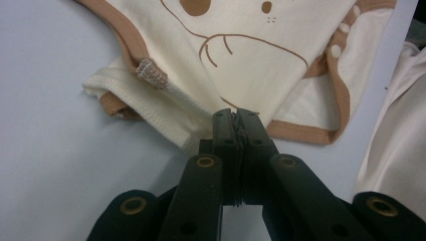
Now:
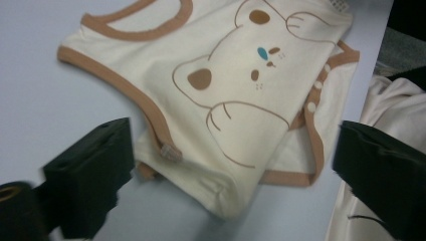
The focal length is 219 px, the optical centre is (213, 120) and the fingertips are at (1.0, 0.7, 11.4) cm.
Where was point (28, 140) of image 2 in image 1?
out of view
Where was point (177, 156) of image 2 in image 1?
[160, 77]
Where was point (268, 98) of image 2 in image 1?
[283, 34]
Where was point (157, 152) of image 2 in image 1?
[131, 74]
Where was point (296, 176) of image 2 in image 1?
[313, 131]
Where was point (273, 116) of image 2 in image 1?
[288, 54]
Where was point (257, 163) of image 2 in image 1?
[263, 109]
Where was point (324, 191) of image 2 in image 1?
[347, 153]
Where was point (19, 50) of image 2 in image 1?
out of view
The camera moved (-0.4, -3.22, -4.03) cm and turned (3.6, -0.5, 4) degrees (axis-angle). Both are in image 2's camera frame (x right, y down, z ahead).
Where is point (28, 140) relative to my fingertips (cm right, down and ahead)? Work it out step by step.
In image 1: out of view, so can't triangulate
Depth ≈ 15.5 cm
Right of the camera = (x − centre x) × depth / focal length = (28 − 213) × 15.5 / 219 = -13.1 cm
Down from the camera = (y − centre y) × depth / focal length = (140 − 120) × 15.5 / 219 = 1.4 cm
Offset = (right, down, depth) − fingertips = (-13.1, 1.4, 15.5) − (1.0, 0.7, 11.4) = (-14.1, 0.7, 4.1) cm
Between the fingers? no
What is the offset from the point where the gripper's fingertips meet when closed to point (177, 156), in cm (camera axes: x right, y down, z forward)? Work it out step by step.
In image 1: (160, 77)
Lens distortion: small
Corrected for the turn = (160, 77) rotated by (-3.6, 0.5, -4) degrees = (160, 95)
Parallax in y = 95 − 156 = -61 px
Pixels from centre = 95 − 120 = -25 px
Depth = (focal length × move down − pixels from centre × move ahead) / parallax = (219 × (-3.22) − (-25) × (-4.03)) / (-61) = (-705.18 − 100.75) / (-61) = -805.93 / (-61) = 13.2 cm
Right of the camera = (x − centre x) × depth / focal length = (177 − 213) × 13.2 / 219 = -2.2 cm
Down from the camera = (y − centre y) × depth / focal length = (156 − 120) × 13.2 / 219 = 2.2 cm
Offset = (right, down, depth) − fingertips = (-2.2, 2.2, 13.2) − (1.0, 0.7, 11.4) = (-3.2, 1.5, 1.8) cm
Between the fingers? no
